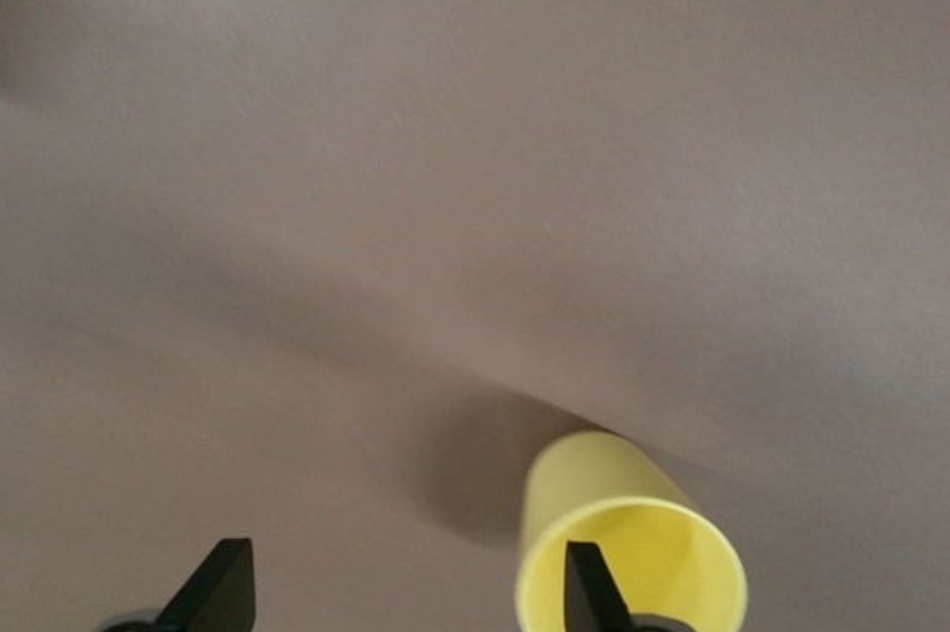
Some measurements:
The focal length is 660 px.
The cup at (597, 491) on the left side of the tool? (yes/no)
no
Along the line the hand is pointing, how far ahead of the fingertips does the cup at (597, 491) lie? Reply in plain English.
Measured along the approach axis, the fingertips are short of the cup at (597, 491) by 5.5 cm.
